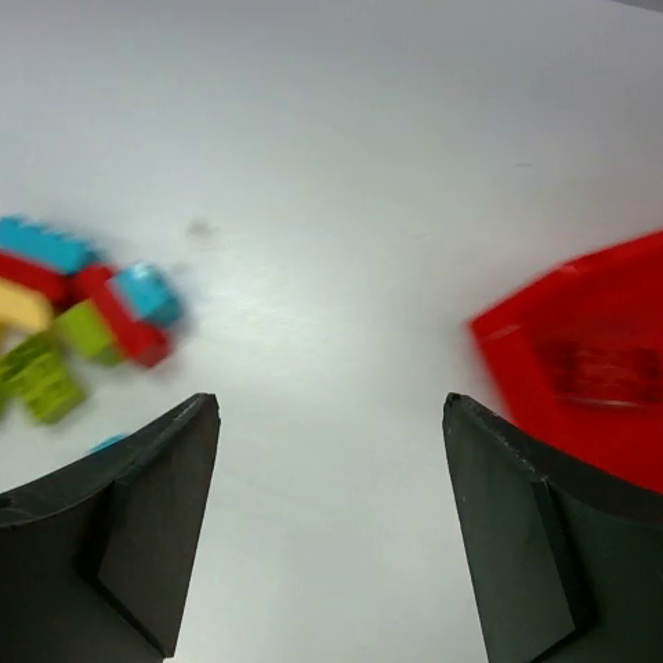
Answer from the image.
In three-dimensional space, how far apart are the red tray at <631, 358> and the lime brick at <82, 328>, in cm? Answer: 31.3 cm
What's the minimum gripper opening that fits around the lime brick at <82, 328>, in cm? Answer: 2.1 cm
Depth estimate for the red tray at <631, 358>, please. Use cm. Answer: 30.9 cm
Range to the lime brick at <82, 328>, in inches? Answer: 12.0 in
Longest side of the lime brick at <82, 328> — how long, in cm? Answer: 3.6 cm
